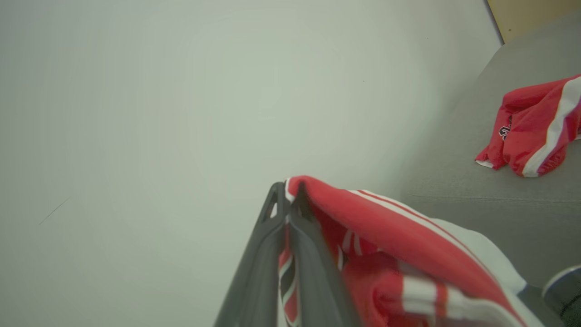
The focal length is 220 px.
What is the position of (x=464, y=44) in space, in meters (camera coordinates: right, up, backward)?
(1.026, 0.660, -1.263)

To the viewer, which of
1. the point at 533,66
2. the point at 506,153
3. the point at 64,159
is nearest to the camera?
the point at 506,153

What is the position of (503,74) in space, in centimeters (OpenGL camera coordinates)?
(67.2, 25.7, -66.6)

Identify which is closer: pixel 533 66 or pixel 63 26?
pixel 63 26

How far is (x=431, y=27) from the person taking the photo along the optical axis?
112.7 cm

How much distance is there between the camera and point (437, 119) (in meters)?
1.08

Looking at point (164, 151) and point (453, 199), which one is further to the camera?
point (164, 151)

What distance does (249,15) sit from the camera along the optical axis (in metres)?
0.70

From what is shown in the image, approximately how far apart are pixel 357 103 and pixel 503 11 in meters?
1.42

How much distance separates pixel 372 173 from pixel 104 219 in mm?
843

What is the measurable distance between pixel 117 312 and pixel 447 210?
0.80 m

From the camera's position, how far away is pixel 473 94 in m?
0.70

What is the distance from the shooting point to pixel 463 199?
462mm

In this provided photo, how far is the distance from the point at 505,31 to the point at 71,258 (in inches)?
94.46

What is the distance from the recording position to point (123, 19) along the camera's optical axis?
552mm

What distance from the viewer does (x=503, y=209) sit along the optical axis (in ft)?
1.31

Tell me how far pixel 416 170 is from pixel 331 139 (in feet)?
0.96

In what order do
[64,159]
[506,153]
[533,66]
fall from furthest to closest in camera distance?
[533,66] > [64,159] > [506,153]

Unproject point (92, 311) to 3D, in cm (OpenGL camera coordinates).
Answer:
(-45.1, -35.6, -47.6)

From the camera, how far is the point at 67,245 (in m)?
0.47

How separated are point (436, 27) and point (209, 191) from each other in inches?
54.52

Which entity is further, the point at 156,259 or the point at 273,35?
the point at 273,35

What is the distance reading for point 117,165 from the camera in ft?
1.72
